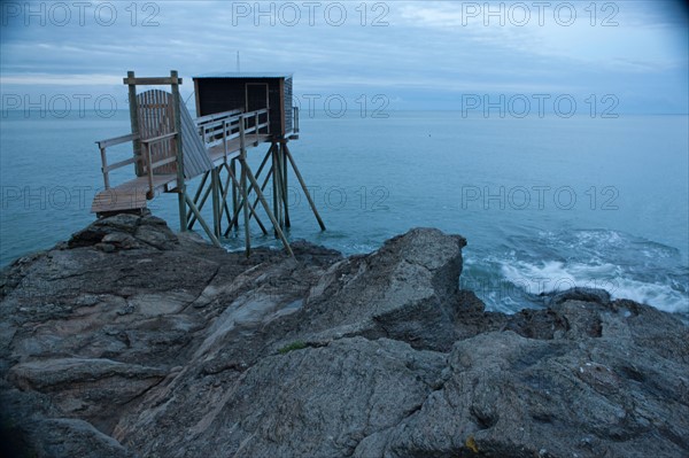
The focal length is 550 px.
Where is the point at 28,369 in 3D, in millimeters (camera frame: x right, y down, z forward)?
(-4335, 1920, 7586)

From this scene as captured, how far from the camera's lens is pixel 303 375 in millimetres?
5988

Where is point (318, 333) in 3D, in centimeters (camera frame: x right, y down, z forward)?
(-34, 136, 721)

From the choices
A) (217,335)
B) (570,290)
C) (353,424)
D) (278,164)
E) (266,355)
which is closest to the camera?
(353,424)

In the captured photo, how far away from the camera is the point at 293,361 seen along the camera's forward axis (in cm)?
639

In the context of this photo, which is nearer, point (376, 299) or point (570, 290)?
point (376, 299)

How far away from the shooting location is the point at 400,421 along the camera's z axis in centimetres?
509

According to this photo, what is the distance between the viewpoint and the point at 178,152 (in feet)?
43.2

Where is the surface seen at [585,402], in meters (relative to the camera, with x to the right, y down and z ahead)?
(1.97, 1.42, 4.54)

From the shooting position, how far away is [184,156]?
13.4m

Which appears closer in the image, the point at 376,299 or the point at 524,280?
the point at 376,299

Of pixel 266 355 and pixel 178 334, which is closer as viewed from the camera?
pixel 266 355

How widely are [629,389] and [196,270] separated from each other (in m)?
8.97

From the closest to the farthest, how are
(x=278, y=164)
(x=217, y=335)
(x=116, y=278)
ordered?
1. (x=217, y=335)
2. (x=116, y=278)
3. (x=278, y=164)

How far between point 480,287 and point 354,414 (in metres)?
13.2

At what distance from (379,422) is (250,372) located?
212cm

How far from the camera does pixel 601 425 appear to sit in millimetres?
4336

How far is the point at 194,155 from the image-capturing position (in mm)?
14000

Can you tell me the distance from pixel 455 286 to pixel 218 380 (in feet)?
14.2

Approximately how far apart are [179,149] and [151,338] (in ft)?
18.3

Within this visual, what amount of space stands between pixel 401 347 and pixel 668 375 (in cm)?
263

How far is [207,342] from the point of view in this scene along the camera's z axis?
870 cm

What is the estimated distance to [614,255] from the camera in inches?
888
